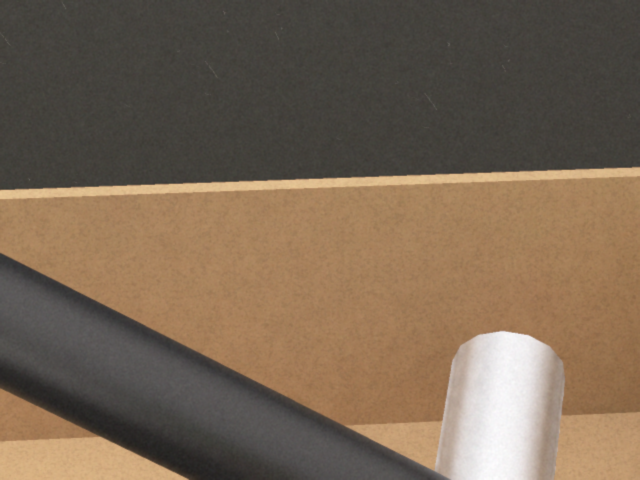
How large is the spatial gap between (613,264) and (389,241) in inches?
2.29

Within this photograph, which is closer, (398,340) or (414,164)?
(398,340)

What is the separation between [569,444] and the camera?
49.9 cm

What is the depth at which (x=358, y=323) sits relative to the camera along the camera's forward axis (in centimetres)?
48.9

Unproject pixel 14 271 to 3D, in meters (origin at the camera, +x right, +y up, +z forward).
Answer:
(-0.061, -0.006, 0.383)

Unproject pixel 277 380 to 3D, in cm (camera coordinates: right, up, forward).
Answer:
(-1.1, -3.6, 49.6)

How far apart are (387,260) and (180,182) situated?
0.472 metres

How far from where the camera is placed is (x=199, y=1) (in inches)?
35.02

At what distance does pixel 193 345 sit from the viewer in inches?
19.21

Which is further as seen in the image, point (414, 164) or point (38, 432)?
point (414, 164)

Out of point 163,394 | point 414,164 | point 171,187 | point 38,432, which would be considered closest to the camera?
point 163,394

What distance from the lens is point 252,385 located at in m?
0.399

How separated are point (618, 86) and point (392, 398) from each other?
1.240ft

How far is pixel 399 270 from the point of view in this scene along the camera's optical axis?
1.581 ft

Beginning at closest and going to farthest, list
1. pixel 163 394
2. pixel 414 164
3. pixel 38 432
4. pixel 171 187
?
pixel 163 394
pixel 171 187
pixel 38 432
pixel 414 164

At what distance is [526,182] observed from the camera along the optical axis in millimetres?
472

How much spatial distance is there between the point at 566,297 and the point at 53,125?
19.83 inches

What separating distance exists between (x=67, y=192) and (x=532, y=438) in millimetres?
127

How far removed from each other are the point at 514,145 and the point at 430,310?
397mm

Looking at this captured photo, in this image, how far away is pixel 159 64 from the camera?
35.95 inches

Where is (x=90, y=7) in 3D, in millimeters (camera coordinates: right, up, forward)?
(-109, 110, 909)

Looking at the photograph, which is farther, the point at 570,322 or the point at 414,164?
the point at 414,164

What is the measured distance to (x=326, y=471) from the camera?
39.7 centimetres
